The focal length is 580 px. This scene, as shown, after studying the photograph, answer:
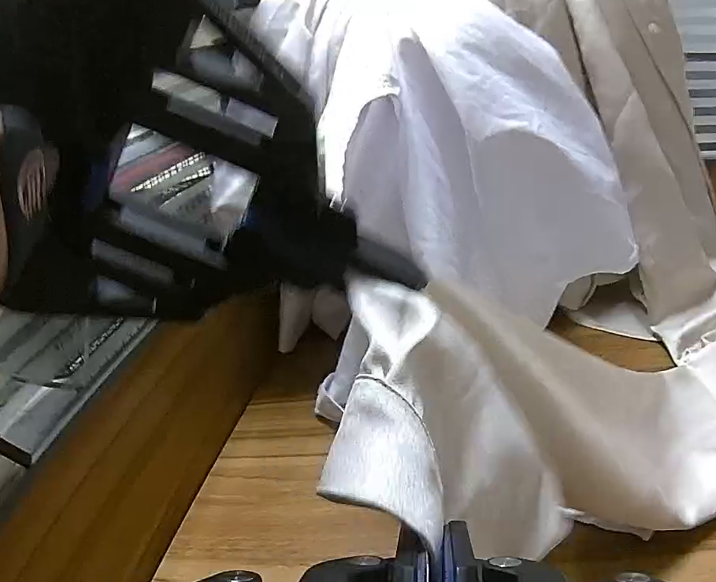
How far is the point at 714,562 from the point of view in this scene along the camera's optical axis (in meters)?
0.26

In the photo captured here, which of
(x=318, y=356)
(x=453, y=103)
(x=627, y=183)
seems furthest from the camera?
(x=318, y=356)

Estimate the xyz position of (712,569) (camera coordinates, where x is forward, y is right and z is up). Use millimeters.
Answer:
(257, 196, -149)

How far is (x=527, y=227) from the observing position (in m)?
0.37

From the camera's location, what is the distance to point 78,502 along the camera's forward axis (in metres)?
0.33

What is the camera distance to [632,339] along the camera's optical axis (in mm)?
476

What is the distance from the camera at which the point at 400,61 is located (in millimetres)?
385

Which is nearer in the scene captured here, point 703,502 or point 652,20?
point 703,502

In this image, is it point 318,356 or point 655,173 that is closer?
point 655,173

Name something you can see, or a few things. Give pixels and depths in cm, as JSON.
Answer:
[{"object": "wooden desk", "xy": [260, 480], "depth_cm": 44.0}]

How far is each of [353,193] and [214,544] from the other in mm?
259

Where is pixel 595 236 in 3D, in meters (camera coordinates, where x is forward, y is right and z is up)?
(0.355, 0.149, 0.038)

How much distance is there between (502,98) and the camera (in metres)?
0.35

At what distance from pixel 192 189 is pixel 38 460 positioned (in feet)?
1.02

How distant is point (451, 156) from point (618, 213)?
0.11 meters

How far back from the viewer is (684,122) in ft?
1.53

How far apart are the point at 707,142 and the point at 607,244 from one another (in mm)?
259

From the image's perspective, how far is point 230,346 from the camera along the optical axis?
0.54 metres
